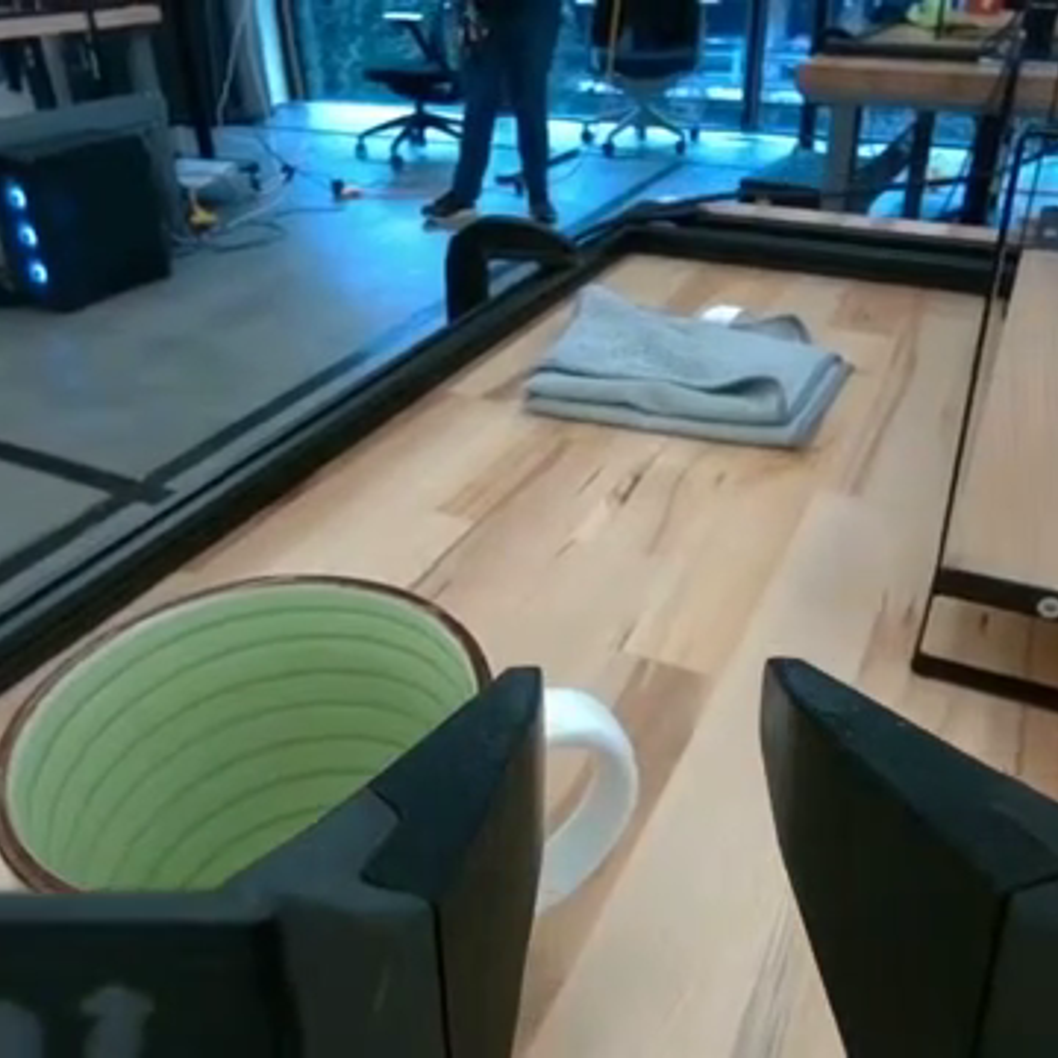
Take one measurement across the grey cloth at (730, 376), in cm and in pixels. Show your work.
Real size ≈ 16.0 cm
Opposite edges: (553, 348), (835, 393)
Size in pixels = √((835 − 553)² + (393 − 348)²) = 286 px
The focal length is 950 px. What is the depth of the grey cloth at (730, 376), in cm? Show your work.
Distance from the camera = focal length × real size / size in pixels = 950 × 16.0 / 286 = 53.1 cm
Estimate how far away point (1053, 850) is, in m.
0.062
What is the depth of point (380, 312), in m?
3.171
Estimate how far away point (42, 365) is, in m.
2.823
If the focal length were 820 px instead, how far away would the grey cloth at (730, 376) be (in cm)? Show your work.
Distance from the camera = focal length × real size / size in pixels = 820 × 16.0 / 286 = 45.9 cm
